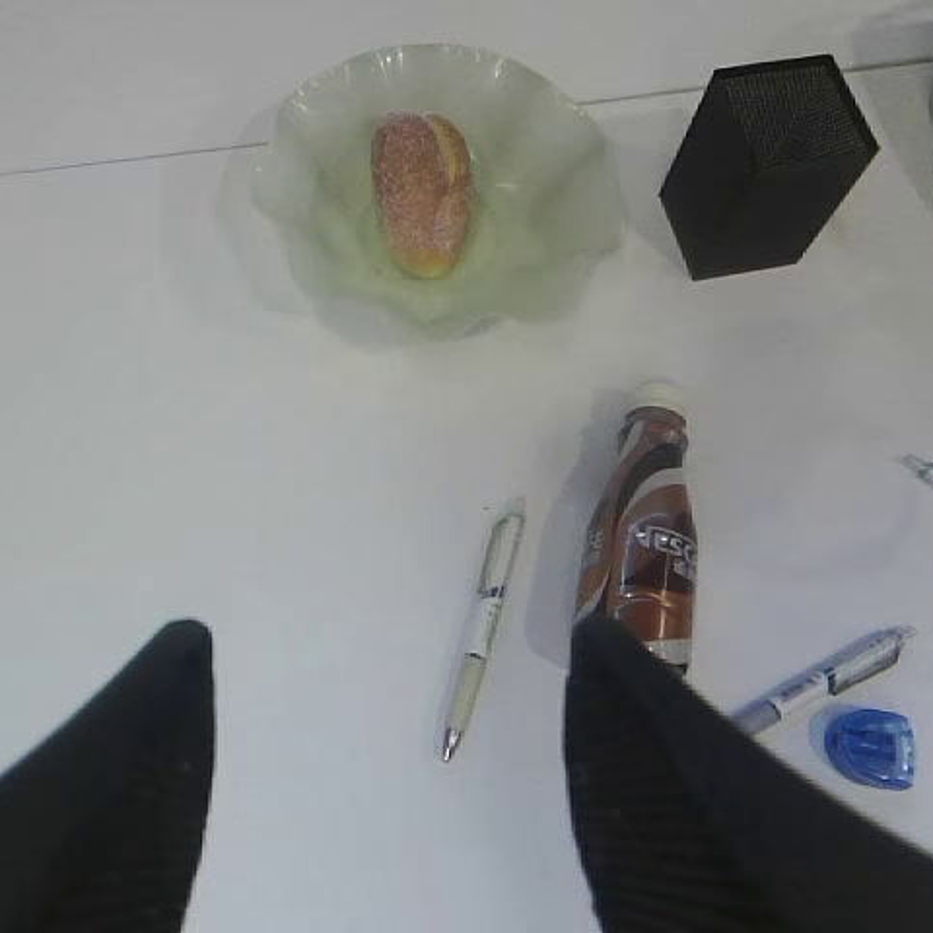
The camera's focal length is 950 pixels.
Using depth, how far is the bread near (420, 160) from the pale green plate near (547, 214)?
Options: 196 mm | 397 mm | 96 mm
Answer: 96 mm
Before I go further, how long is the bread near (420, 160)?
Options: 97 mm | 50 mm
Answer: 97 mm
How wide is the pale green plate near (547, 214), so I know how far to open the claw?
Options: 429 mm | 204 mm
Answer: 204 mm
